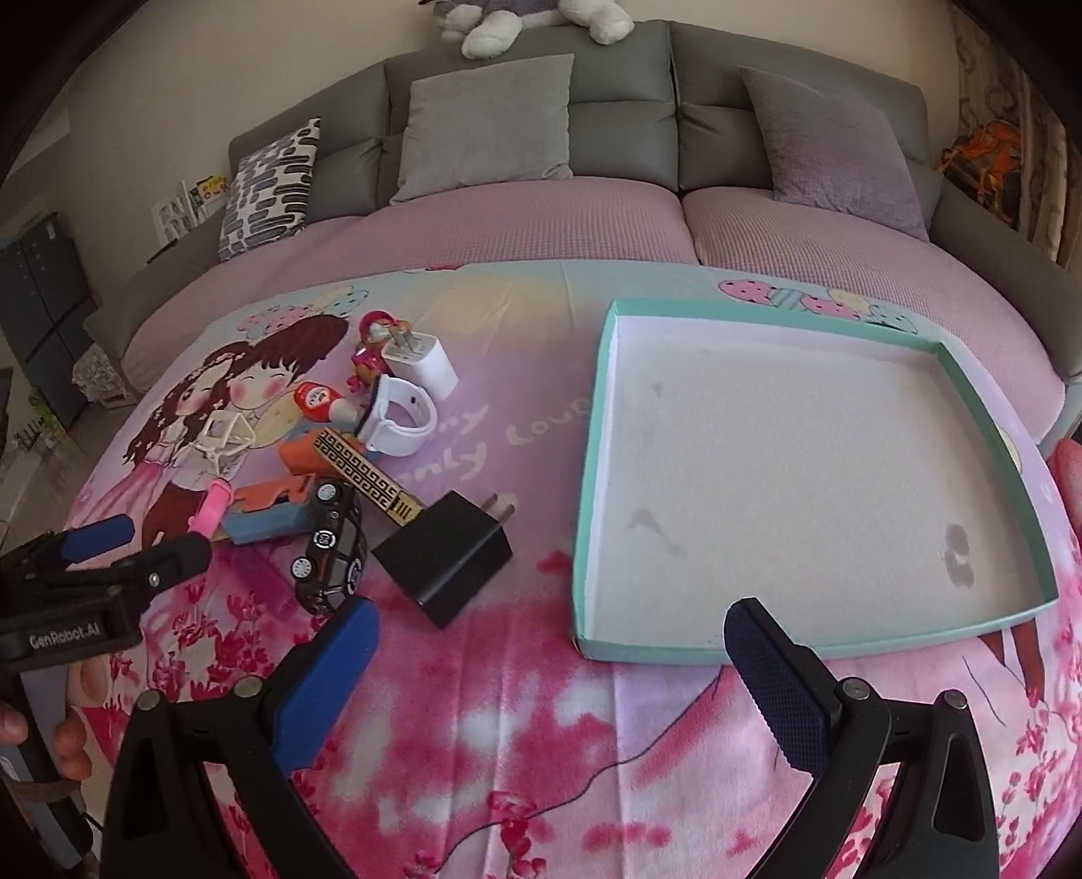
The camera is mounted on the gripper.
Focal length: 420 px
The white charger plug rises 37 mm from the table.
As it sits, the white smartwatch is 40 mm tall.
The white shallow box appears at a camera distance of 192 mm.
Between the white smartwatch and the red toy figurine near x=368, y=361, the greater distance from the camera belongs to the red toy figurine.
